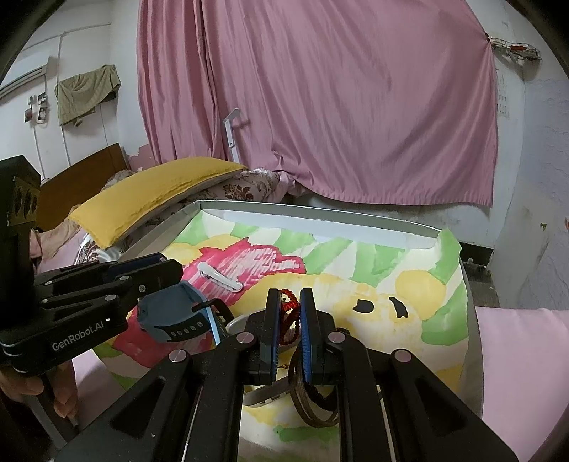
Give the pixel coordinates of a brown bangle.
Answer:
(313, 404)

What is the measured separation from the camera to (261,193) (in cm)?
92.1

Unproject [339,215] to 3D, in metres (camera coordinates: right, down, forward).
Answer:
(0.063, -0.028, 0.250)

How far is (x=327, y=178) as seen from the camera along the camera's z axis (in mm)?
1208

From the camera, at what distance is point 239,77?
40.10 inches

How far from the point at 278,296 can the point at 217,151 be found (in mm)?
1393

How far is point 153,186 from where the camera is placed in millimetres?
547

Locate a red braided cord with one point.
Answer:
[288, 313]

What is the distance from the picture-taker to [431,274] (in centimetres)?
18.1

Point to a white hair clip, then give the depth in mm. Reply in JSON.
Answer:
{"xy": [220, 277], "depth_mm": 212}

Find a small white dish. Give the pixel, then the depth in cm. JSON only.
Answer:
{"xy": [265, 395], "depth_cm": 9.6}

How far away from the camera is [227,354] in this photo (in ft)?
0.221

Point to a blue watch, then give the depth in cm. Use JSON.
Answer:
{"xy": [174, 318], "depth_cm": 13.4}

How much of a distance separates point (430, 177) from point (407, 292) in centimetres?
104.0

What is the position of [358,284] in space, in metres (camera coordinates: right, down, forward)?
(0.067, 0.041, 0.192)

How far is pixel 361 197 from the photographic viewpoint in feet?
3.780

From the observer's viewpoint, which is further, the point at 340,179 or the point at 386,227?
the point at 340,179

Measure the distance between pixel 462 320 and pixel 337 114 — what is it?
111.1 cm

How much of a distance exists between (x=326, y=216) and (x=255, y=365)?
21.0 cm

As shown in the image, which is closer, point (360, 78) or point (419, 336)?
point (419, 336)

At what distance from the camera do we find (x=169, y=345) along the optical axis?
148 millimetres

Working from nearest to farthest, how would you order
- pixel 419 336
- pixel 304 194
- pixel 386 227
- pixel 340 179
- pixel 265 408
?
pixel 265 408 < pixel 419 336 < pixel 386 227 < pixel 340 179 < pixel 304 194
